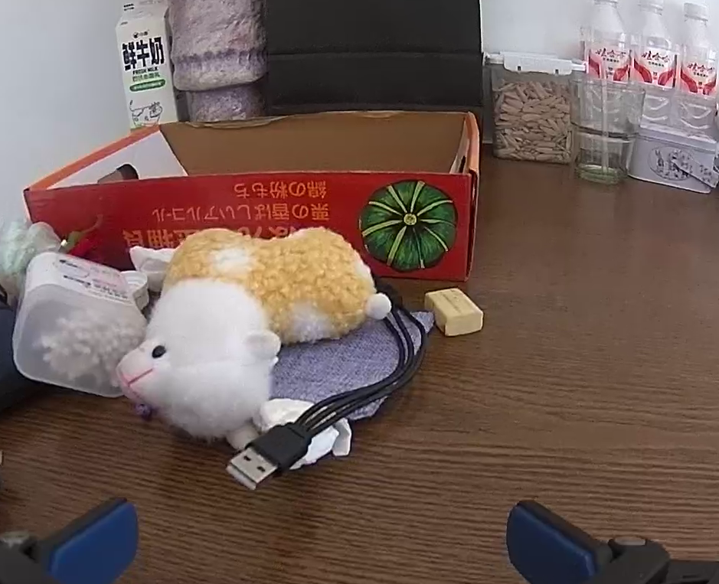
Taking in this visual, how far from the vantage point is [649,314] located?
1.033 feet

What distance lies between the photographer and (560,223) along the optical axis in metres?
0.451

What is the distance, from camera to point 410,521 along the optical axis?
0.621 ft

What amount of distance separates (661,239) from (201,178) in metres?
0.357

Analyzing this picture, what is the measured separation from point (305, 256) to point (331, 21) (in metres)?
0.461

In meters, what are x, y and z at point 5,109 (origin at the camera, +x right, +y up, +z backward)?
(-0.643, 0.364, -0.875)

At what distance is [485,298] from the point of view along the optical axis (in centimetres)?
33.6

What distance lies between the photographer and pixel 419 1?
0.582 metres

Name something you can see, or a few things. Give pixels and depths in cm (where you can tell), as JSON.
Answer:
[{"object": "multi-head cable", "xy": [325, 413]}, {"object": "grey cloth pouch", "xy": [345, 358], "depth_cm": 27.4}, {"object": "small yellow block", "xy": [452, 311], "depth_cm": 29.7}]

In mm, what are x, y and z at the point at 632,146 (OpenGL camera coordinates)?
(299, 167, -563)

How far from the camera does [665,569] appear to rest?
74 millimetres

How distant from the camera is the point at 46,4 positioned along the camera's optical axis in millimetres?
770

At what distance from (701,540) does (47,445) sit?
0.280m

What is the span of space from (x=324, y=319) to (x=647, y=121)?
540 millimetres

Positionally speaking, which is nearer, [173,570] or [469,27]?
[173,570]

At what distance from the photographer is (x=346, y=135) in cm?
54.5

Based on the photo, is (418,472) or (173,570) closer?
(173,570)
